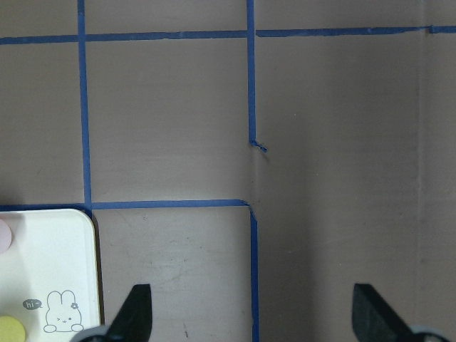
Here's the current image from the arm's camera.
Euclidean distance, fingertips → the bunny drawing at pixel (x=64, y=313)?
44.3 cm

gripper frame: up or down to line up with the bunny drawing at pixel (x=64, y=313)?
down

